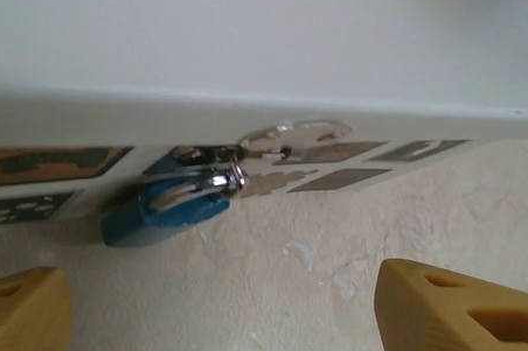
Prompt: What's the fingertip-to-target distance if the target is the blue padlock? Answer in millimetres. No need to be exact. Write numbers in words.
Response: Nineteen millimetres.

